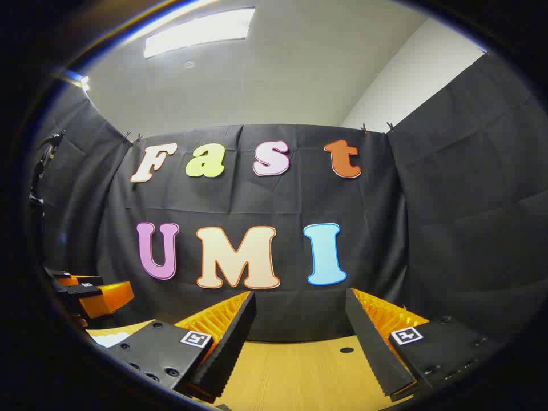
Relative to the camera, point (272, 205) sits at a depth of 828 mm.
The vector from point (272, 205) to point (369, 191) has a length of 516 mm.
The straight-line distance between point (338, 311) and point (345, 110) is 2673 mm.
